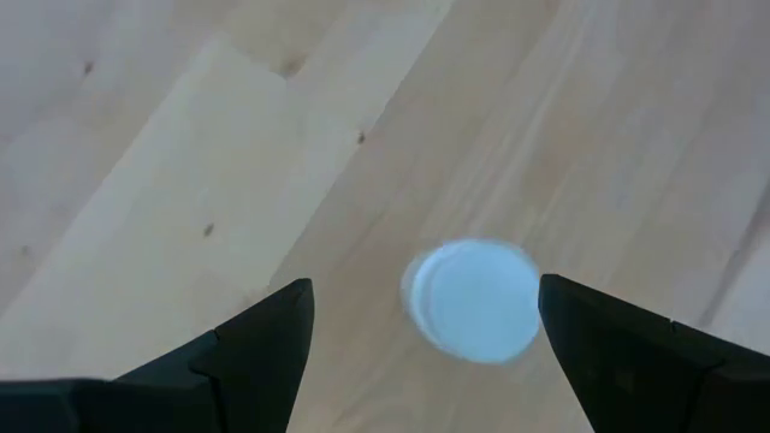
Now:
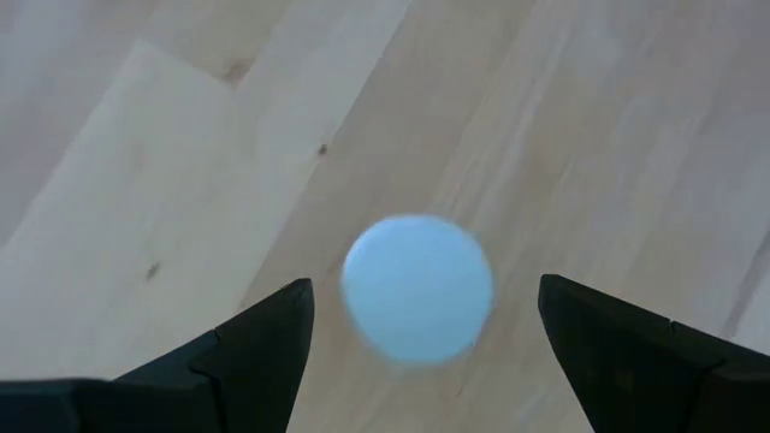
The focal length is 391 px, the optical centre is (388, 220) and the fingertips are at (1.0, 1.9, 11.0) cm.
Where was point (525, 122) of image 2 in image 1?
[535, 124]
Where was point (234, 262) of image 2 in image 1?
[277, 229]
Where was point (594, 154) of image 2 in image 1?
[595, 156]
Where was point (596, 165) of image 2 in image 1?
[595, 165]
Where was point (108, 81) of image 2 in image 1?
[184, 68]
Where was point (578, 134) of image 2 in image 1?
[581, 137]
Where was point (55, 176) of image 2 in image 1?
[133, 146]
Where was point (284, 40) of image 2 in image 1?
[334, 42]
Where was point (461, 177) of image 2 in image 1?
[476, 168]
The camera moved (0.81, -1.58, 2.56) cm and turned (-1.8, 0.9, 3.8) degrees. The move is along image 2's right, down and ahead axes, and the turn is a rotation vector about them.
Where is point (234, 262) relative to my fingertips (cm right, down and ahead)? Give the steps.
In image 1: (277, 229)
Lens distortion: small
With the camera's turn undone = (277, 229) rotated by (1.8, -0.9, -3.8) degrees = (271, 224)
Shift in y = 224 − 262 = -38 px
Pixels from centre = 224 − 220 = 4 px
Depth = (focal length × move down − pixels from centre × move ahead) / shift = (391 × (-1.58) − 4 × 2.56) / (-38) = (-617.78 − 10.24) / (-38) = -628.02 / (-38) = 16.5 cm
Right of the camera = (x − centre x) × depth / focal length = (234 − 388) × 16.5 / 391 = -6.5 cm
Down from the camera = (y − centre y) × depth / focal length = (262 − 220) × 16.5 / 391 = 1.8 cm
Offset = (right, down, depth) − fingertips = (-6.5, 1.8, 16.5) − (1.0, 1.9, 11.0) = (-7.5, -0.1, 5.5) cm
If I closed now, would that point be between the fingertips? no
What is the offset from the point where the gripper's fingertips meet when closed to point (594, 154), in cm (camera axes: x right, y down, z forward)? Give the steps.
In image 1: (595, 156)
Lens distortion: small
With the camera's turn undone = (595, 156) rotated by (1.8, -0.9, -3.8) degrees = (583, 131)
Shift in y = 131 − 154 = -23 px
Pixels from centre = 131 − 220 = -89 px
Depth = (focal length × move down − pixels from centre × move ahead) / shift = (391 × (-1.58) − (-89) × 2.56) / (-23) = (-617.78 − (-227.84)) / (-23) = -389.94 / (-23) = 17.0 cm
Right of the camera = (x − centre x) × depth / focal length = (594 − 388) × 17.0 / 391 = 9.0 cm
Down from the camera = (y − centre y) × depth / focal length = (154 − 220) × 17.0 / 391 = -2.9 cm
Offset = (right, down, depth) − fingertips = (9.0, -2.9, 17.0) − (1.0, 1.9, 11.0) = (8.0, -4.8, 6.0) cm
If I closed now, would that point be between the fingertips? no
